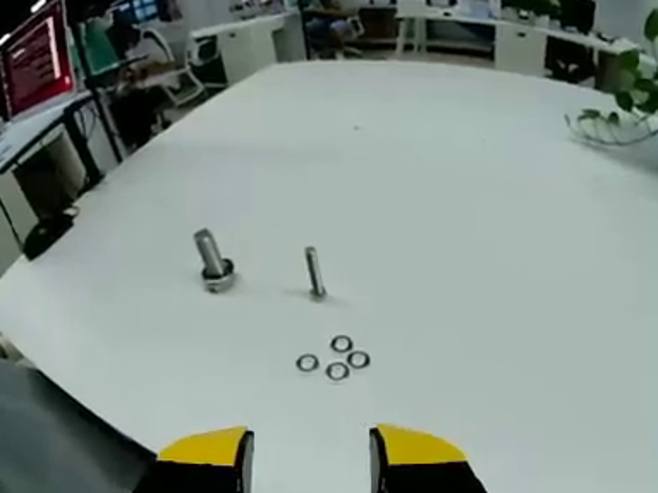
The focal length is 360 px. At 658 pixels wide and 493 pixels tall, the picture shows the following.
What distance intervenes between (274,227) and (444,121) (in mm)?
414

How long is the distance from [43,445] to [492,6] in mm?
3574

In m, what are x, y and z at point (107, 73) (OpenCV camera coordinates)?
(-1.297, -1.082, 1.710)

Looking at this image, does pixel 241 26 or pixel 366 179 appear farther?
pixel 241 26

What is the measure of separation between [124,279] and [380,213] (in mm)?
328

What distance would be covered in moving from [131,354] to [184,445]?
284 mm

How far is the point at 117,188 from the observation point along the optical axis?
605 mm

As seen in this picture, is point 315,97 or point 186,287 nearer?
point 186,287

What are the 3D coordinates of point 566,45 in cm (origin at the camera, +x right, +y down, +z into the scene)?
(227.1, -191.6, 248.9)

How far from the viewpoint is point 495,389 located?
0.252 metres

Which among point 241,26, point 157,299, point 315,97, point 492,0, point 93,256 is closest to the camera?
point 157,299

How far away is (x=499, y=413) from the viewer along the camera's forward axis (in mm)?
236

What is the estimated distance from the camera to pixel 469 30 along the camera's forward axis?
3.984 metres

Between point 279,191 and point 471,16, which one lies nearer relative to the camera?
point 279,191

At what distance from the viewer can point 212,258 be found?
0.349 m

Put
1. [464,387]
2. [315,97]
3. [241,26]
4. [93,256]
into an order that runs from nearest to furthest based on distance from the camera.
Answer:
[464,387], [93,256], [315,97], [241,26]

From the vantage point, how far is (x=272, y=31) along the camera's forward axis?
3.372m

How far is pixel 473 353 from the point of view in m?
0.280

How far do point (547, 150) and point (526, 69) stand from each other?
2.463 meters

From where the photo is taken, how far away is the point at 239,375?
287 millimetres

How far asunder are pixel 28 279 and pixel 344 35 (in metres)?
4.460

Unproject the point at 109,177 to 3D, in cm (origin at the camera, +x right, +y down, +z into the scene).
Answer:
(-45.8, -15.3, 65.6)

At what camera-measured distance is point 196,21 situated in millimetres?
5001
